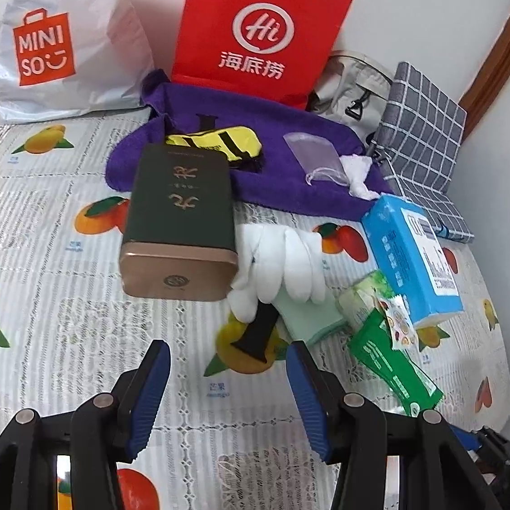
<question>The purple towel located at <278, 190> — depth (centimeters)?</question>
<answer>27.6 centimeters</answer>
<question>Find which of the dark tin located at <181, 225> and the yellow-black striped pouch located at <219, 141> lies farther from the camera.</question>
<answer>The yellow-black striped pouch</answer>
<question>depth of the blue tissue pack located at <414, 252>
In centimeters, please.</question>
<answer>25.1 centimeters</answer>
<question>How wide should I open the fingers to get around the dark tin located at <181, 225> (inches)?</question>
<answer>3.0 inches</answer>
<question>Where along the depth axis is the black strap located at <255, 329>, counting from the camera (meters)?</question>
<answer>0.228 meters</answer>
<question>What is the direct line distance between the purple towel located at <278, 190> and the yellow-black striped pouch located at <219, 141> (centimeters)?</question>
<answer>10.1 centimeters</answer>
